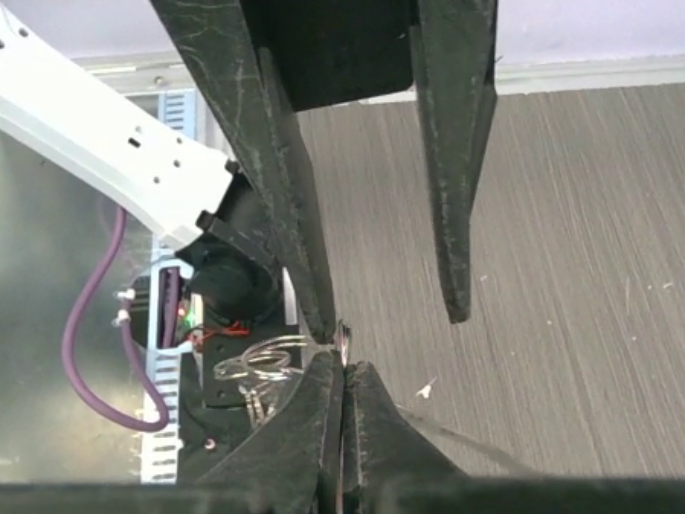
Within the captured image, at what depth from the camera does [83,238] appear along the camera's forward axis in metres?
0.615

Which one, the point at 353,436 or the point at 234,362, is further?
the point at 234,362

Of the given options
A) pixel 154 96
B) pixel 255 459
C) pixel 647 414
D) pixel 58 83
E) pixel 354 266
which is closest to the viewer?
pixel 255 459

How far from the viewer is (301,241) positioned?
0.163m

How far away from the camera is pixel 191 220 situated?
44.2cm

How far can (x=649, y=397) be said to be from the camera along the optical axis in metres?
0.530

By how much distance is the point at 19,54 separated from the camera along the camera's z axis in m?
0.400

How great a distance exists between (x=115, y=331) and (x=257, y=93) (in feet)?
1.505

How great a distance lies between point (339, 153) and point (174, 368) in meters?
0.268

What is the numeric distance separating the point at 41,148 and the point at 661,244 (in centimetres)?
52.3

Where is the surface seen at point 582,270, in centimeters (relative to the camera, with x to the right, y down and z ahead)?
(21.8, 1.3, 59.4)

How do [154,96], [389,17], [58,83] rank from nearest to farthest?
[389,17], [58,83], [154,96]

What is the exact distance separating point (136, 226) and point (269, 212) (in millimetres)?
492

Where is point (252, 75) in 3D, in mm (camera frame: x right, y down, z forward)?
(-20, -41, 151)

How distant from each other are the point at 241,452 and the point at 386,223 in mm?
538

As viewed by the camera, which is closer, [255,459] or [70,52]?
[255,459]

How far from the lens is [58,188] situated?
2.114 feet

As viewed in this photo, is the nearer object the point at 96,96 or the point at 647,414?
the point at 96,96

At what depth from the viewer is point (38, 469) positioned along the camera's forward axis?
50.4cm

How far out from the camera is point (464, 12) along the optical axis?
14.5 centimetres

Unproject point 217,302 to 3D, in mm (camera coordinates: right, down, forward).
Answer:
(-97, 36, 514)

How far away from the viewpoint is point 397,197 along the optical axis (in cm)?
63.8

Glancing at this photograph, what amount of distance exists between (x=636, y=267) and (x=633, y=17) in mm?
326
